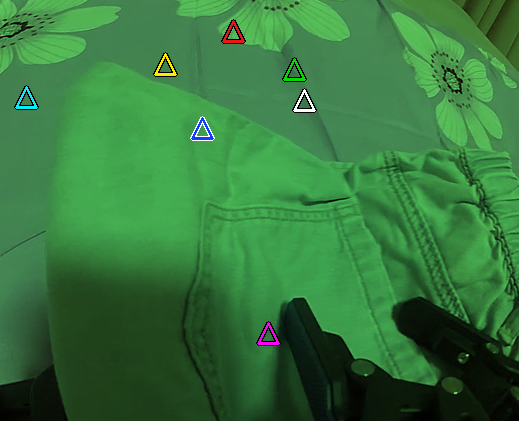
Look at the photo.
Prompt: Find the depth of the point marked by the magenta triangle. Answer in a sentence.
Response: It's 0.110 m away.

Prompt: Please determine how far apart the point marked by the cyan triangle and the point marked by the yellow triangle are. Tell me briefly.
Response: About 0.115 m apart.

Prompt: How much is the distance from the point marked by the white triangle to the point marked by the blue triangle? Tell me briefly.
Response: Roughly 0.141 m.

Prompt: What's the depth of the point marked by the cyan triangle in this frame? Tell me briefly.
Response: 0.177 m from the camera.

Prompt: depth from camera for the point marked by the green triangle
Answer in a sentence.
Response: Its depth is about 0.280 m.

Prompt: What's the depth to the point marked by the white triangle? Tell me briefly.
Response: Around 0.253 m.

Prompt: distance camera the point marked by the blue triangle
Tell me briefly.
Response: Looks like 0.140 m.

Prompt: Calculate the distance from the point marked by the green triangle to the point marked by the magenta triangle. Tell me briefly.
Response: 0.246 m

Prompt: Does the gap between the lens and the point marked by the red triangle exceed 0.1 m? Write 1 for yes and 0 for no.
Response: 1

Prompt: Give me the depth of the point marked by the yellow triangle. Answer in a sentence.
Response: The camera is 0.238 m from the point marked by the yellow triangle.

